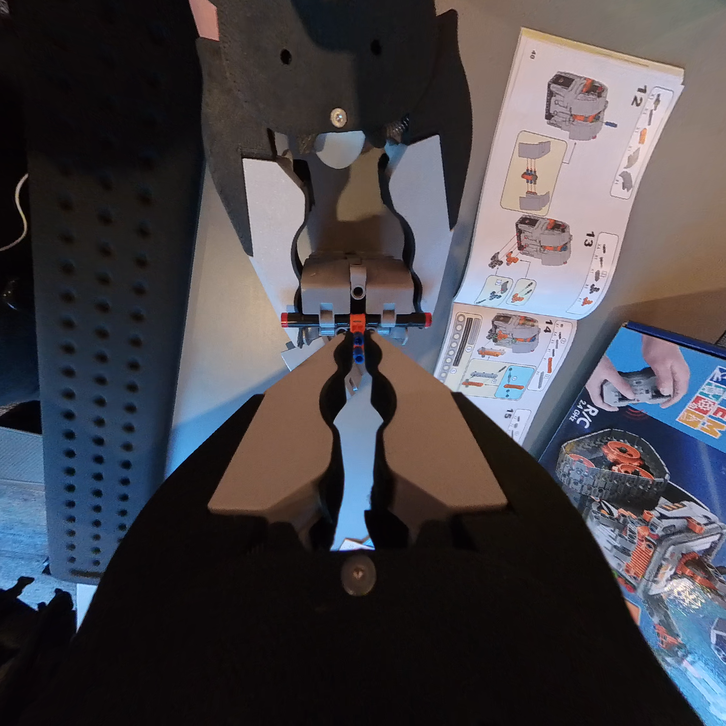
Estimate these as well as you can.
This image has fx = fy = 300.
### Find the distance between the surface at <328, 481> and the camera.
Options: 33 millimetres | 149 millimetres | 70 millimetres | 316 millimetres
70 millimetres

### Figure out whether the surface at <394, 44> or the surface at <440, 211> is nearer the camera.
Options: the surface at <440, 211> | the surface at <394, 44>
the surface at <394, 44>

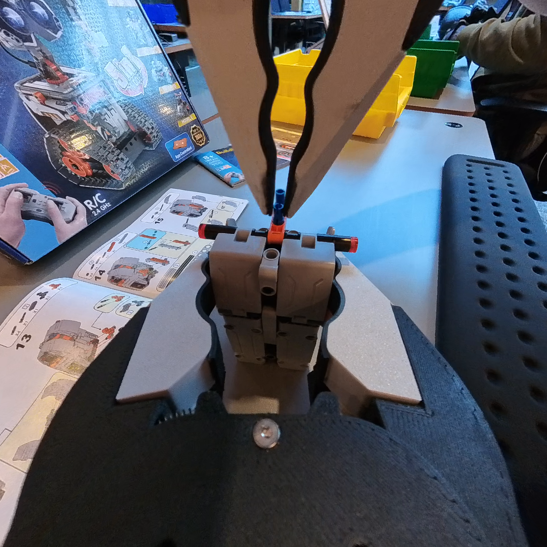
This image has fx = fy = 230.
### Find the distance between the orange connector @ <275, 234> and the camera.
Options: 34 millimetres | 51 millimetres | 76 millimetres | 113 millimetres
113 millimetres

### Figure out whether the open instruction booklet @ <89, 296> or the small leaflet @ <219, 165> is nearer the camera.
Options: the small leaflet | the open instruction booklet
the open instruction booklet

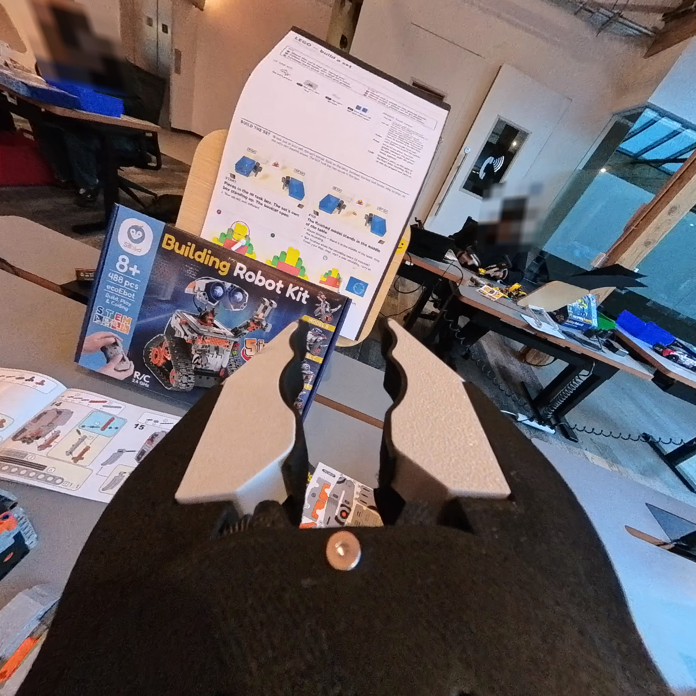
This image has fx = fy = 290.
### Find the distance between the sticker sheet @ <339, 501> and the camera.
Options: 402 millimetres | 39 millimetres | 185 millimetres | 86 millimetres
402 millimetres

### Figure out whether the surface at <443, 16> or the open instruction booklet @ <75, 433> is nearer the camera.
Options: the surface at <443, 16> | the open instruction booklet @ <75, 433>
the open instruction booklet @ <75, 433>

